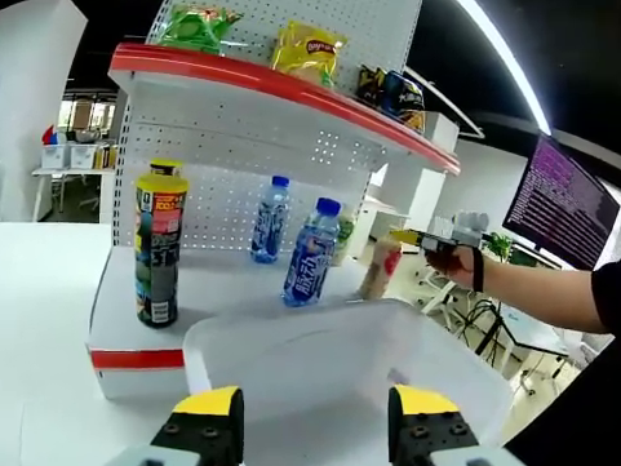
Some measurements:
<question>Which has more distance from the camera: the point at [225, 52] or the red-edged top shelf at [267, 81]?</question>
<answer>The point at [225, 52].</answer>
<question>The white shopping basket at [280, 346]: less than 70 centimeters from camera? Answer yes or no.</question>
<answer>Yes.</answer>
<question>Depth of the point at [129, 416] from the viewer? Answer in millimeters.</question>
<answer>301 millimeters.</answer>
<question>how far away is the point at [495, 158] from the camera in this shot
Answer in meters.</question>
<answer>4.099 meters.</answer>
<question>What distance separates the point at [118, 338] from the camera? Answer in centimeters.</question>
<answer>28.2 centimeters.</answer>
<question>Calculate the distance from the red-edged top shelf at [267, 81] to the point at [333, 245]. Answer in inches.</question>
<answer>11.1 inches.</answer>
